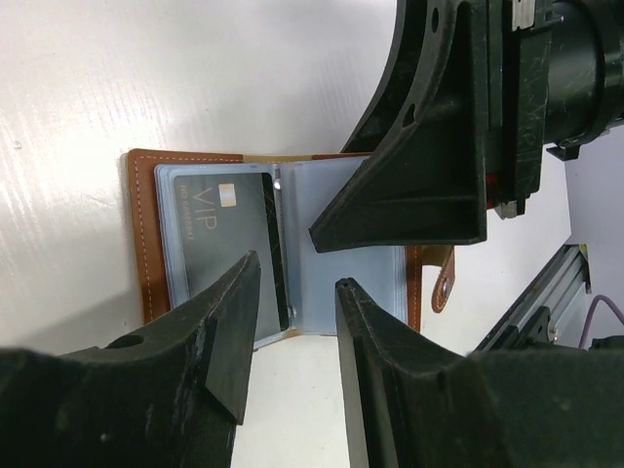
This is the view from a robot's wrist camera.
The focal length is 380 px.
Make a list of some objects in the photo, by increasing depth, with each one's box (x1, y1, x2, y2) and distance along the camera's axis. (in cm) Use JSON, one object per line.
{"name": "brown leather wallet", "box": [127, 149, 454, 331], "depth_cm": 16.6}
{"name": "black VIP card", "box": [174, 173, 289, 339], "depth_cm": 18.5}

